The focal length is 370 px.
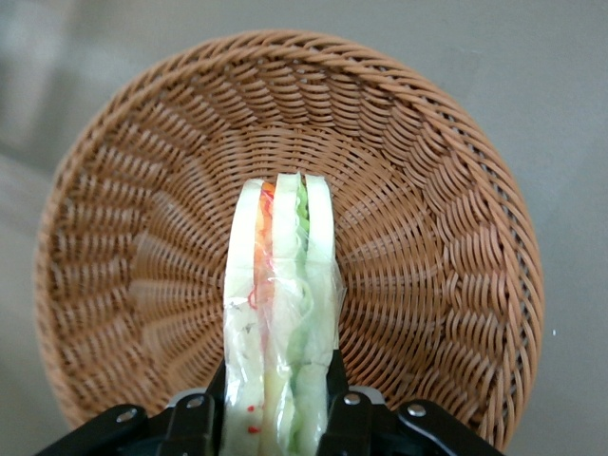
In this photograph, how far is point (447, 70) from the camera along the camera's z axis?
0.239 m

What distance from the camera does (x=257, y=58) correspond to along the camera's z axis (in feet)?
0.673

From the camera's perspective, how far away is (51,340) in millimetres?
229

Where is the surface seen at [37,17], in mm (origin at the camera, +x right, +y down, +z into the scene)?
(-215, -173, 295)

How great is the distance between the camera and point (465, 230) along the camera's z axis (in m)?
0.206

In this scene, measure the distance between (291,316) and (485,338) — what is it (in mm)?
121

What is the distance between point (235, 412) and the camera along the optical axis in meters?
0.115

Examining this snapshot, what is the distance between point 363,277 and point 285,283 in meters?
0.107

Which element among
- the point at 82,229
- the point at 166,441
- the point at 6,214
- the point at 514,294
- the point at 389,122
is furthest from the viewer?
the point at 6,214

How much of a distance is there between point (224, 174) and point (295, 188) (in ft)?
0.330

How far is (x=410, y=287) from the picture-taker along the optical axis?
0.231m

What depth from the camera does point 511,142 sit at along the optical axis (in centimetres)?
23.2

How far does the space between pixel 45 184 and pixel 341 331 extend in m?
0.262

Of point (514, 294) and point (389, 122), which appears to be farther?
point (389, 122)

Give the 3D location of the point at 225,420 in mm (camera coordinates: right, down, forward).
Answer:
(-25, 58, 114)

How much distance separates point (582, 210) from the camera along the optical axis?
0.739 ft

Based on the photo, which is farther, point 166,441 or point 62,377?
point 62,377

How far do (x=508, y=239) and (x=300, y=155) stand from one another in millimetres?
131

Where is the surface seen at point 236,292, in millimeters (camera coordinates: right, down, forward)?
(-26, 22, 138)

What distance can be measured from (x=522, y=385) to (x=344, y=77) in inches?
7.14

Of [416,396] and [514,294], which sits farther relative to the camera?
[416,396]

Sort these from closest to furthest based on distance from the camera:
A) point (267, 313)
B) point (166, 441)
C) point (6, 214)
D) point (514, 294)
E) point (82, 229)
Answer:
point (166, 441)
point (267, 313)
point (514, 294)
point (82, 229)
point (6, 214)

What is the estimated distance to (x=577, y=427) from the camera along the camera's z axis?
0.744 ft
